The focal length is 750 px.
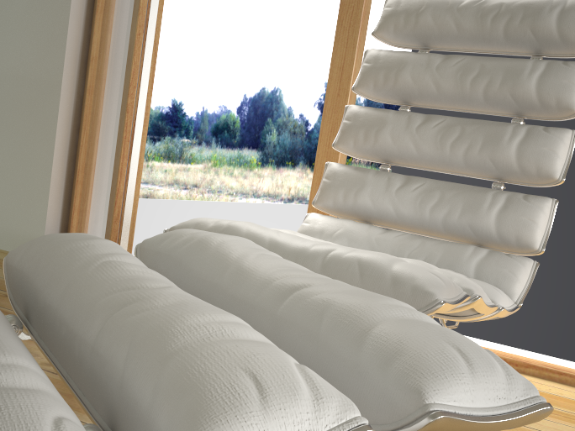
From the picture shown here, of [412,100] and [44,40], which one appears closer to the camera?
[412,100]

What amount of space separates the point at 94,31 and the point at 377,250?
4.88 ft

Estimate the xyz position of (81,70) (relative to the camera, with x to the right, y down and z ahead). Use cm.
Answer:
(-75, -52, 267)

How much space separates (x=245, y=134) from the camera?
73.6ft

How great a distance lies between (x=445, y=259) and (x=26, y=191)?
1.69m

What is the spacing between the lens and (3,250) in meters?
2.71

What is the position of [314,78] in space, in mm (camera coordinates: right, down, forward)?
(891, -4509, 24637)

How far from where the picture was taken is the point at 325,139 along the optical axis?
2356 millimetres

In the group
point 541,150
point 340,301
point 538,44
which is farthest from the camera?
point 538,44

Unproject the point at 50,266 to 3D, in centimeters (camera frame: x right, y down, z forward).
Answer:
(-24, 5, 74)

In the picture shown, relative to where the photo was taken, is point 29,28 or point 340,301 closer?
point 340,301

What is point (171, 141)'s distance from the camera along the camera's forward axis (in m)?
20.1

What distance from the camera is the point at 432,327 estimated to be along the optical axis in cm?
58

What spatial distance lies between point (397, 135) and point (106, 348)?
4.29ft

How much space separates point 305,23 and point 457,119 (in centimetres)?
2276

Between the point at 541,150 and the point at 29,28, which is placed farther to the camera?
the point at 29,28

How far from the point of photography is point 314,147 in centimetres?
2533

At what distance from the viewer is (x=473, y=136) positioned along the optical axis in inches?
66.1

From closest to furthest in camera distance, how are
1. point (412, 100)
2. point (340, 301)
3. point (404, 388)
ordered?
point (404, 388)
point (340, 301)
point (412, 100)

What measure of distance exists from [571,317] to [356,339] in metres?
1.72

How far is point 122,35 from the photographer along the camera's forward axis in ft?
6.88

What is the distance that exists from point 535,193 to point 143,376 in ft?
6.02

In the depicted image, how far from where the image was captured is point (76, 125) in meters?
2.70
